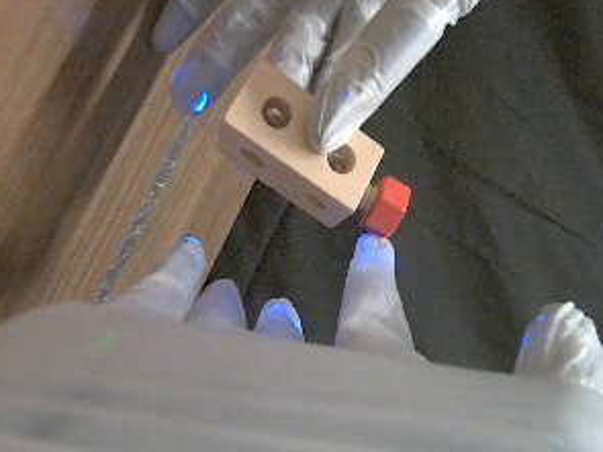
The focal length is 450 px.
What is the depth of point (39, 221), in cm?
22.4
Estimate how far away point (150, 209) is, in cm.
33.4
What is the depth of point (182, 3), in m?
0.225
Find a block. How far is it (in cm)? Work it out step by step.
Position in the image: (303, 146)
Edges: (230, 97), (362, 197)
Apparent span = sqrt((362 - 230)^2 + (197 - 97)^2) = 166 px
Real span: about 6.2 cm
Distance from the camera = focal length * real span / apparent span = 450 * 6.2 / 166 = 16.8 cm
